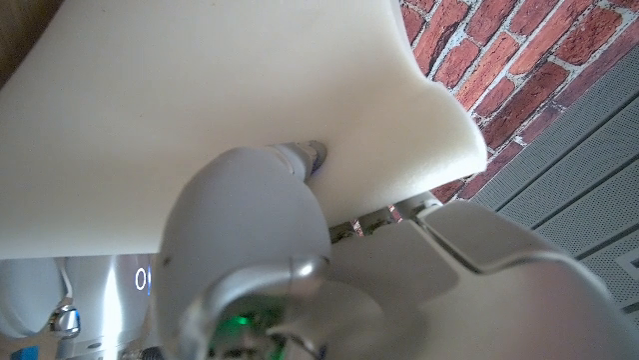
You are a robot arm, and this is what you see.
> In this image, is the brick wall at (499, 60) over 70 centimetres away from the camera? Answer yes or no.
no
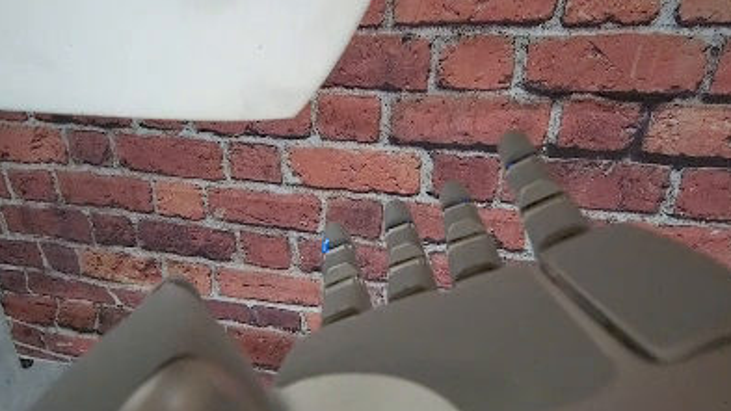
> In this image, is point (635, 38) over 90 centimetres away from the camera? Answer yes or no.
no
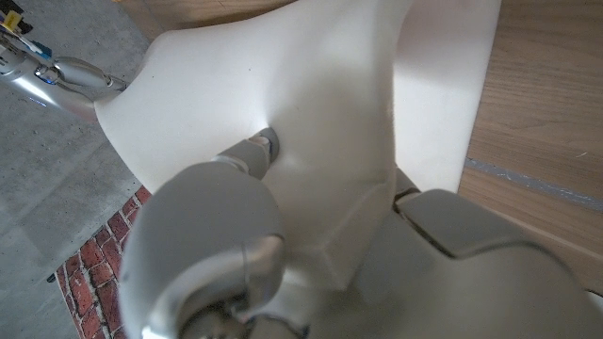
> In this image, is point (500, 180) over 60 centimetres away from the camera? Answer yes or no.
no
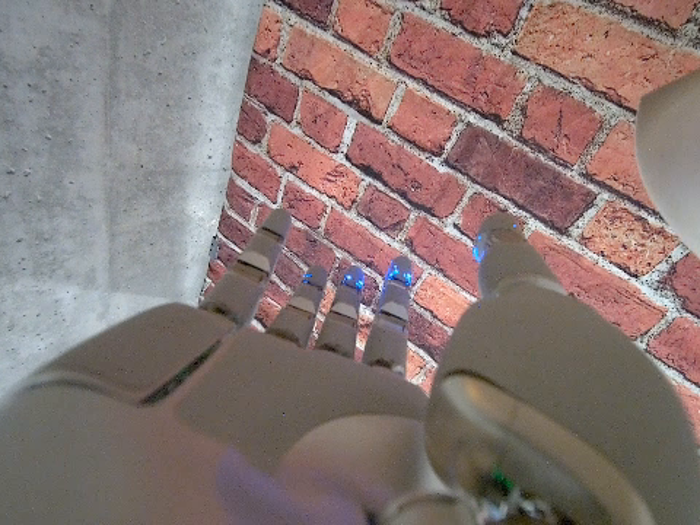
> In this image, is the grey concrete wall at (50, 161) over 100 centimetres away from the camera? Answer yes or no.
no
